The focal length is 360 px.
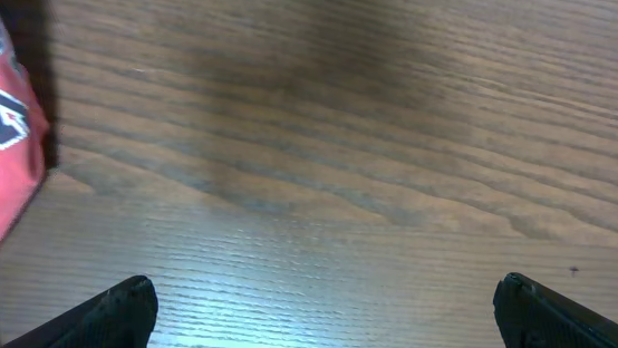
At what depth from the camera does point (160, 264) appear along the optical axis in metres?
0.198

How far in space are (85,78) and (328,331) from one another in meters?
0.191

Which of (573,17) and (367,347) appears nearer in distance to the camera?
(367,347)

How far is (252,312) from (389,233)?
89mm

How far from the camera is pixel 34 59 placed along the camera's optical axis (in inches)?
7.65

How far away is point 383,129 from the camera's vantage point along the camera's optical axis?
21.3 centimetres

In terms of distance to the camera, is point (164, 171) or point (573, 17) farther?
point (573, 17)

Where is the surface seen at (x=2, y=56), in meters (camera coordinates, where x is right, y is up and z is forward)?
(-0.132, 0.051, 0.162)

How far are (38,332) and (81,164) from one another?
0.497 feet

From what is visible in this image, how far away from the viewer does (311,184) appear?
208 mm

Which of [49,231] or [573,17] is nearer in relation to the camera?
[49,231]

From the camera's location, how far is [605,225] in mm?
227

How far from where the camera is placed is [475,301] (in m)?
0.216

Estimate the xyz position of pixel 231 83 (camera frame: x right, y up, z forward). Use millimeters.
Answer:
(-43, 51, 205)

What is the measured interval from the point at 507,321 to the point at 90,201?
0.646ft

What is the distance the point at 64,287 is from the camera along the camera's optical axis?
7.57 inches

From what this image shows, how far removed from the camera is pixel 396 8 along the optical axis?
8.52 inches

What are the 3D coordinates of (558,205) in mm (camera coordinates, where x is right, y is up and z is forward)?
(160, -21, 224)

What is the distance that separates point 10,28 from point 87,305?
0.191m

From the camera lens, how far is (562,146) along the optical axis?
22.5 cm

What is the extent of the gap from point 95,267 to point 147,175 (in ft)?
0.177
